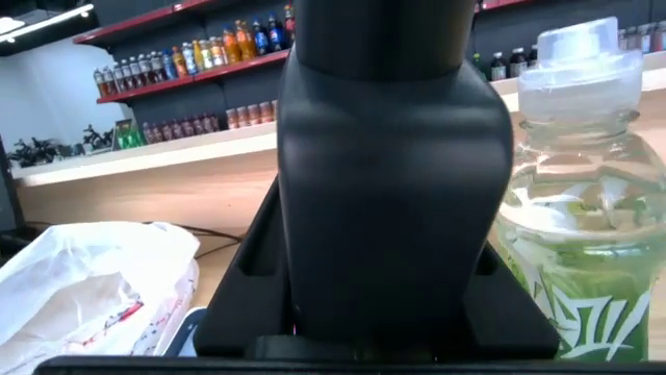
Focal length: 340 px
Is the spot at pixel 159,65 in excess of 1 m from the lens? Answer in JSON.
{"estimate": true}
Depth reading at the spot at pixel 152,277 (meters)? Answer in JSON.
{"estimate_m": 0.45}
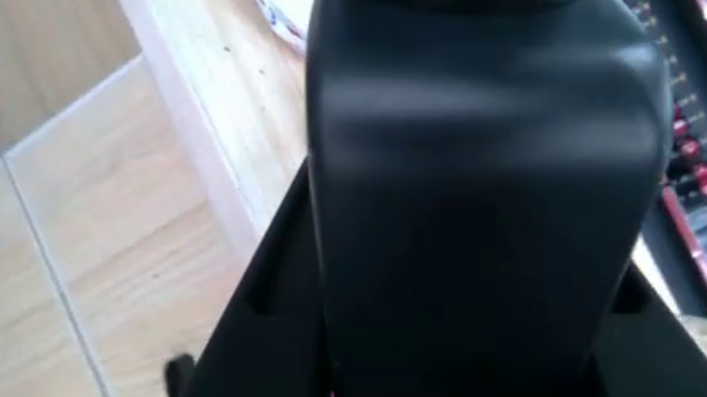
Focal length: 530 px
Is the spot at pixel 162,321 in excess of 0.2 m from the lens? Answer in JSON.
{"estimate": true}
Depth reading at the spot at pixel 34,150 (meters)? Answer in JSON.
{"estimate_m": 0.34}
